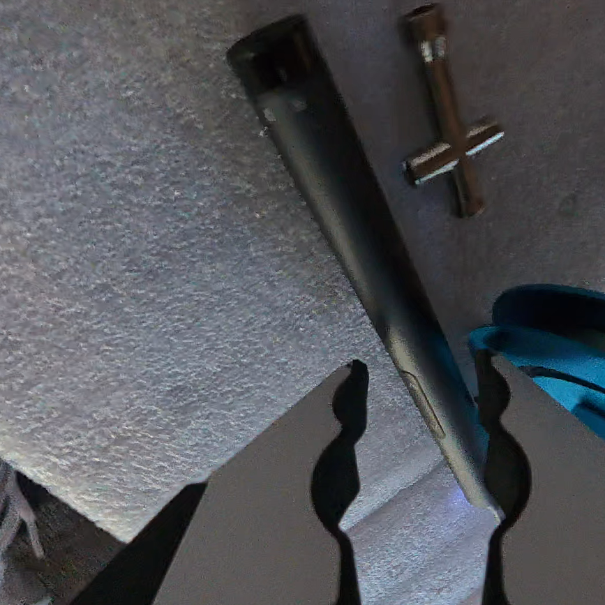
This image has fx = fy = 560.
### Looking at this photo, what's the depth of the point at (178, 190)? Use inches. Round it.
From where the picture was taken, the point at (178, 190) is about 5 in away.

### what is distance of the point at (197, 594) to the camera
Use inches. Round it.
Looking through the camera, the point at (197, 594) is about 3 in away.

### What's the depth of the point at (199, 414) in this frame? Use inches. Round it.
The point at (199, 414) is at a depth of 6 in.

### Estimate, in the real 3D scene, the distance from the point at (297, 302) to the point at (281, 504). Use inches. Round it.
Between the point at (297, 302) and the point at (281, 504), the distance is 3 in.

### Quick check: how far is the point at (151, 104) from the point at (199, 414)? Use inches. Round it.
A string stretched from the point at (151, 104) to the point at (199, 414) would measure 3 in.

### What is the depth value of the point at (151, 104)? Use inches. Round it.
Measured from the camera, the point at (151, 104) is 5 in away.

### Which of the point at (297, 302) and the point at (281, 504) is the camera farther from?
Between the point at (297, 302) and the point at (281, 504), the one lying at greater depth is the point at (297, 302).

